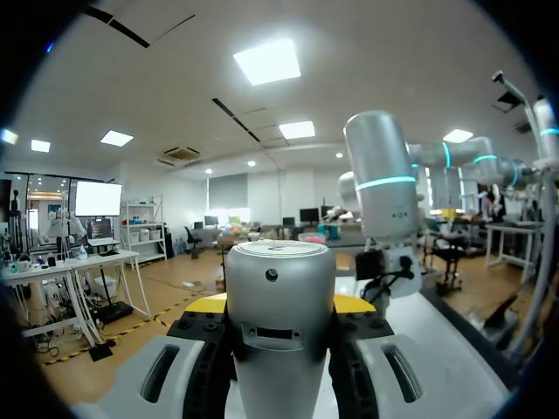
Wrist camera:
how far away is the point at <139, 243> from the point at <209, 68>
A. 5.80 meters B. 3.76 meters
B.
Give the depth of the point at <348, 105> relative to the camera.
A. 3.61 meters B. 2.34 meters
B.
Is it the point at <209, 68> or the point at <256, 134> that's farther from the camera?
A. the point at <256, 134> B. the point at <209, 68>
A.
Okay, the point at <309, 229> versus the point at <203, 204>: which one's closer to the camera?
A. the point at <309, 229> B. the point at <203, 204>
A.
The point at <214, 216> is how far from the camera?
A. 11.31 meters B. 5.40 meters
B.
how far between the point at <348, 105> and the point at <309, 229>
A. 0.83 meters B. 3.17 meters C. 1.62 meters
B.
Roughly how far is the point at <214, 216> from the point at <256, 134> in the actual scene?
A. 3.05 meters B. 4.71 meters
A.
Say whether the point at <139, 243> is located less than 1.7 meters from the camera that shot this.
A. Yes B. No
B.
